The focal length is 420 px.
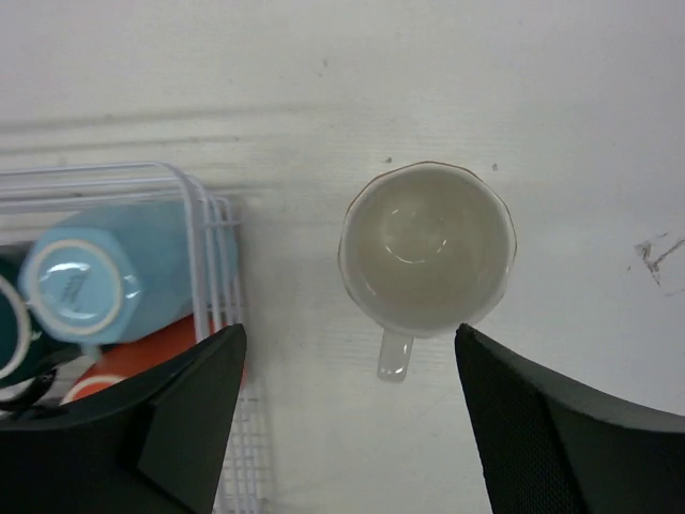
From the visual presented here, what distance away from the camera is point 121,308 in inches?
7.79

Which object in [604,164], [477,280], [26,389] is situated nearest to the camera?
[477,280]

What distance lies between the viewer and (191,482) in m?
0.098

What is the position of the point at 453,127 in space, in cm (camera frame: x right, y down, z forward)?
(7.2, -9.5, 29.5)

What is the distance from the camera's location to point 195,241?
0.709 ft

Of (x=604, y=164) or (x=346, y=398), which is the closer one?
(x=604, y=164)

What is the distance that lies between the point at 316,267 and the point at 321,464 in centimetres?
16.6

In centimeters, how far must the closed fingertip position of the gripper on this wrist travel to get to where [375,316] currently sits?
5.7

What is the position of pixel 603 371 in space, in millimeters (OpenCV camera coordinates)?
(191, 81, 316)

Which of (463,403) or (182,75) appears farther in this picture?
(463,403)

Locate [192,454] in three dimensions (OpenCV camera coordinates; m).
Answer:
(-0.037, 0.045, 0.098)

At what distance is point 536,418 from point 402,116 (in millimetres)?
252

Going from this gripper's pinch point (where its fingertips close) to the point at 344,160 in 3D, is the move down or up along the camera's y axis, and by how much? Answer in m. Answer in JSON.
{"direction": "up", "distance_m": 0.093}

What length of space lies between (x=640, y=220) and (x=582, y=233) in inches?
1.59

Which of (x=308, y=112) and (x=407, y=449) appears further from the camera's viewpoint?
(x=407, y=449)

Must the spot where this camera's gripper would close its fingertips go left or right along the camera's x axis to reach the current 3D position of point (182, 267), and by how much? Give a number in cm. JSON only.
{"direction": "left", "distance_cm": 8.8}

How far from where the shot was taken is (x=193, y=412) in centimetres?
9.9

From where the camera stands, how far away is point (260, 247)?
320mm

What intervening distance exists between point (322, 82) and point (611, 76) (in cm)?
19.7

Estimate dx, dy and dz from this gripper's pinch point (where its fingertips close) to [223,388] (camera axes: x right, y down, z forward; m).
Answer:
(-0.035, 0.018, -0.029)

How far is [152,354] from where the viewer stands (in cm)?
23.2

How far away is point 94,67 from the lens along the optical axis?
308 mm

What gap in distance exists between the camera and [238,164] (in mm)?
311

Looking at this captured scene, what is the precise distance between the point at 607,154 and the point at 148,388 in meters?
0.317

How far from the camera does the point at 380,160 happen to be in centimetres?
30.3

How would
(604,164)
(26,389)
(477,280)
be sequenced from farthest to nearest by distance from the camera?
(26,389)
(604,164)
(477,280)

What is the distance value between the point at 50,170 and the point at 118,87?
0.280 ft
